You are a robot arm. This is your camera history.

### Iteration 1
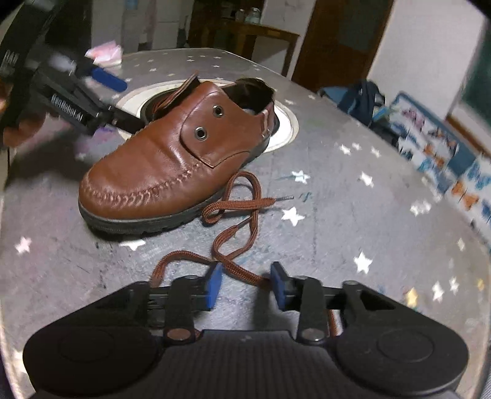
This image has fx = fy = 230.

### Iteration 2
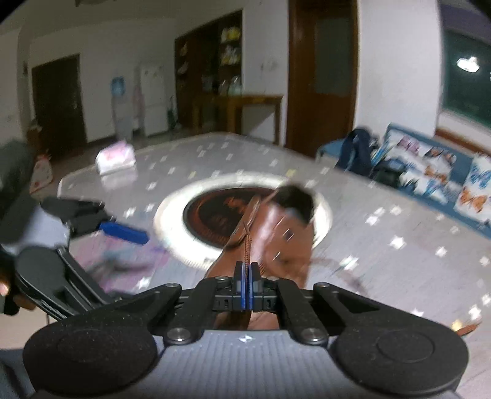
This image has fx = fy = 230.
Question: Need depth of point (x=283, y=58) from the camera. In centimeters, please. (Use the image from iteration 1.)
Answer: 218.3 cm or so.

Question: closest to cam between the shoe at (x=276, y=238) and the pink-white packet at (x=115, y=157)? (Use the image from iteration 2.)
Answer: the shoe

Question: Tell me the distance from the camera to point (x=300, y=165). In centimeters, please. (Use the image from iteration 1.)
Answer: Close to 28.8 cm.

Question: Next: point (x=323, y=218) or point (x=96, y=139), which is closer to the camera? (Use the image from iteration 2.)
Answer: Point (x=323, y=218) is the nearer one.

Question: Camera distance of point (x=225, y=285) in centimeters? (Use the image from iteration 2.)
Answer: Maybe 10.1 cm.

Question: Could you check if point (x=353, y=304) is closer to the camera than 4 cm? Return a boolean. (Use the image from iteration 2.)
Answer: False

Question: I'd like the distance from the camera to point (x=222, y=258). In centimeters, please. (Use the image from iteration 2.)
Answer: The depth is 23.3 cm.

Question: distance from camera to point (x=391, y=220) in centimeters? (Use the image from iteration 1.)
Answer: Approximately 25.8 cm.

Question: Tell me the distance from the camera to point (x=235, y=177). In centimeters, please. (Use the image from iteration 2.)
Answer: Somewhere near 54.5 cm.

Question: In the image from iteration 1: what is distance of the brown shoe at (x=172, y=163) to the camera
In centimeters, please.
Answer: Depth: 17.6 cm.

